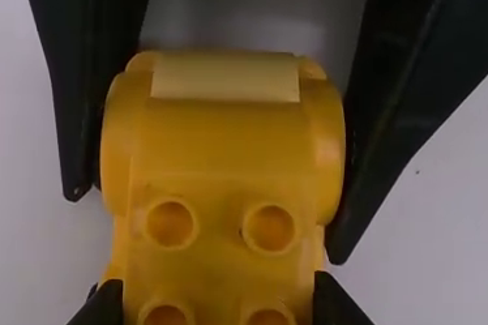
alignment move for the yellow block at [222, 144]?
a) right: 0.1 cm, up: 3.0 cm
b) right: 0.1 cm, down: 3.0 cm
a) right: 0.1 cm, up: 3.0 cm
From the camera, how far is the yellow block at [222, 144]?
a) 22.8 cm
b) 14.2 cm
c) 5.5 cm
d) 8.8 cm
d) 8.8 cm
